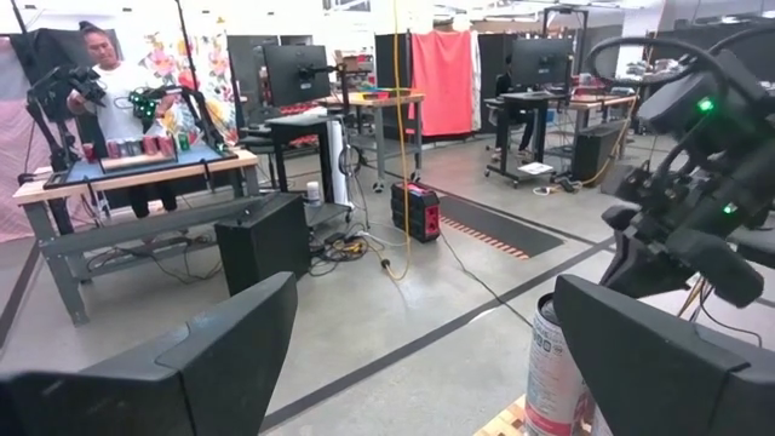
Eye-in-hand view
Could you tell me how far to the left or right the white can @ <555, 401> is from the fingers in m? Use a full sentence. Measured left/right from the fingertips, the white can @ <555, 401> sits 0.138 m to the right.
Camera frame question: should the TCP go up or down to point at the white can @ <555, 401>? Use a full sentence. To point straight at the white can @ <555, 401>, the robot's hand shifts in its camera picture down.
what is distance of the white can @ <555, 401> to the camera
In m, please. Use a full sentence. The camera depth at the white can @ <555, 401> is 0.353 m.
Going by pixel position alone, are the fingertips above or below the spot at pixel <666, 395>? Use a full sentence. In the photo, the fingertips are above the spot at pixel <666, 395>.
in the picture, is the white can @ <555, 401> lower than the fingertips Yes.
